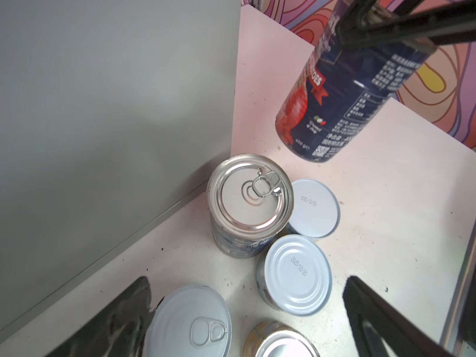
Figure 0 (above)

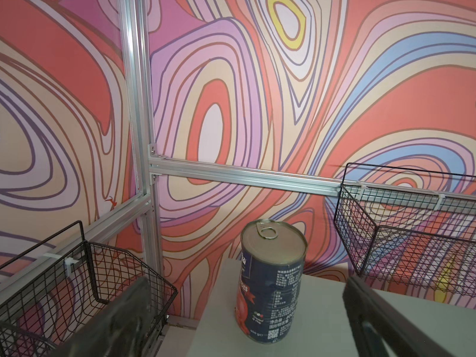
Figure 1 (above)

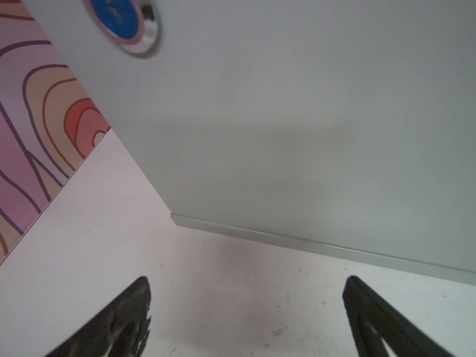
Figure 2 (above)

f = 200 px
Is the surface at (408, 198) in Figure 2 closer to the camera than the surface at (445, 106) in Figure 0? Yes.
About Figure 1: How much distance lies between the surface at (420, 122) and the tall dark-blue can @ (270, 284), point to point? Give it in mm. Approx. 443 mm.
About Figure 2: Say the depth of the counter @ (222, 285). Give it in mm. Approx. 177 mm.
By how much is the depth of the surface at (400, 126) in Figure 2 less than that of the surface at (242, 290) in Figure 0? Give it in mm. 182 mm.
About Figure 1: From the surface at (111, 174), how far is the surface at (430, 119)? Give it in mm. Approx. 649 mm.
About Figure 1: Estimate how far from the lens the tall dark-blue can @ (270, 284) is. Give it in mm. Approx. 198 mm.
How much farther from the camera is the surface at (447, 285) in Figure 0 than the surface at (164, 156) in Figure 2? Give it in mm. 145 mm.
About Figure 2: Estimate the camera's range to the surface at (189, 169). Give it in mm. Approx. 134 mm.
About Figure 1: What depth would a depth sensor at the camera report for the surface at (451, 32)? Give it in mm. Approx. 339 mm.
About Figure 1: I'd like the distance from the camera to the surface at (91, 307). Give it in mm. Approx. 370 mm.
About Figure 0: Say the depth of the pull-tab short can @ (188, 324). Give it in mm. Approx. 189 mm.
